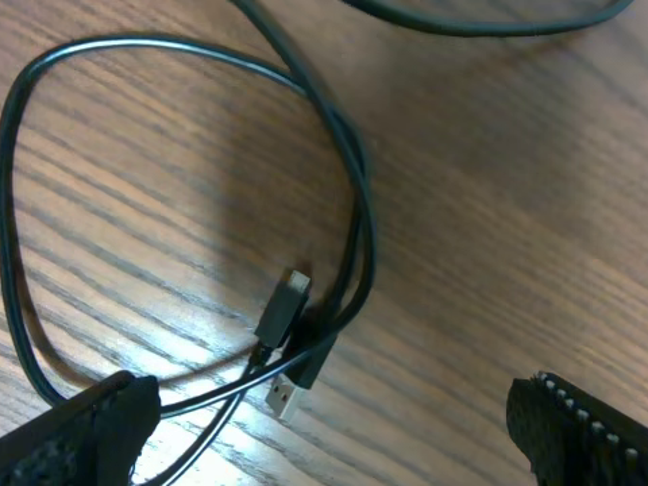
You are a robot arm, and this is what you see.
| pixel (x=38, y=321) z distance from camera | 6 inches. |
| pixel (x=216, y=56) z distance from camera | 6 inches. |
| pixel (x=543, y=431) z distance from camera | 3 inches. |
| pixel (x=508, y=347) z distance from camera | 7 inches. |
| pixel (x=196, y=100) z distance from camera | 6 inches. |
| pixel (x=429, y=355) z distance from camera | 7 inches. |
